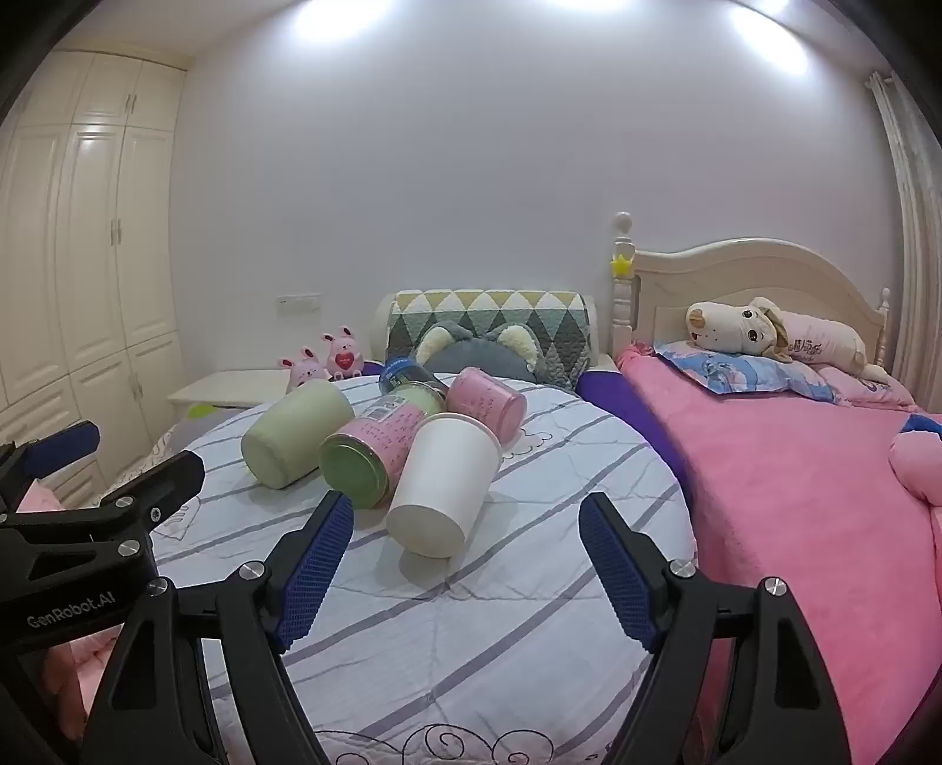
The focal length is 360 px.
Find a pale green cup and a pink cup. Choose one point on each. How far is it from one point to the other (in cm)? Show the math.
Pale green cup: at (295, 433), depth ≈ 29.6 cm
Pink cup: at (486, 406), depth ≈ 35.5 cm
Difference across the image ≈ 17.2 cm
Depth difference = 35.5 - 29.6 = 5.9 cm
Distance = √(difference across the image² + depth difference²) = √(17.2² + 5.9²) = 18.2 cm
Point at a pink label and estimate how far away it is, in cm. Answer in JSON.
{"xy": [395, 432], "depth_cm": 28.6}
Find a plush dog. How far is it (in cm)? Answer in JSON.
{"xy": [766, 330], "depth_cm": 87.3}
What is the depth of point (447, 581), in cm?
20.4
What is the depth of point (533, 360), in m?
1.027
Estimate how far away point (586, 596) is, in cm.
18.2
